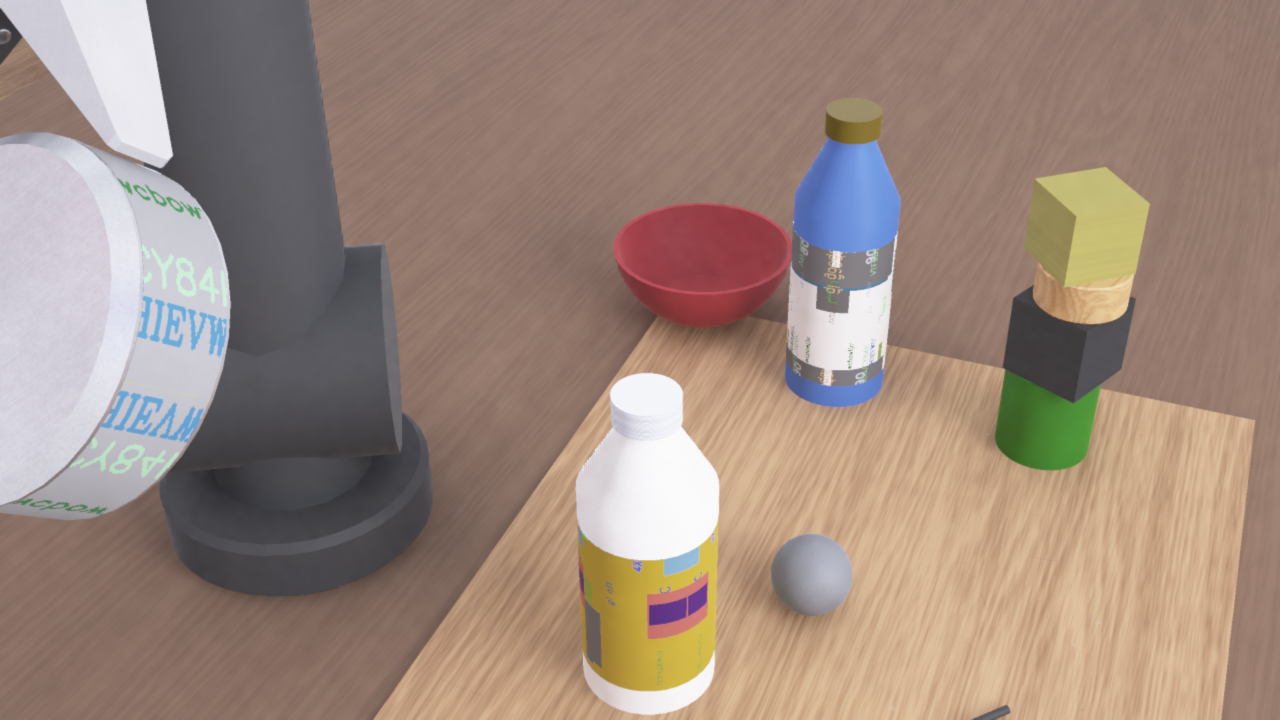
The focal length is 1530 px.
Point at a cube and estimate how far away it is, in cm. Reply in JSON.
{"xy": [1063, 348], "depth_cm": 79.3}
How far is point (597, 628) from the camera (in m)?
0.683
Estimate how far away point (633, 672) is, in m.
0.687
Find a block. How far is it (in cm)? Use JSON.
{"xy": [1086, 226], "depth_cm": 75.3}
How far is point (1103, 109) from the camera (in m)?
1.220
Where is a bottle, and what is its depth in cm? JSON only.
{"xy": [647, 554], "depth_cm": 64.5}
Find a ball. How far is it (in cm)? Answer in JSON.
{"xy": [811, 574], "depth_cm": 72.8}
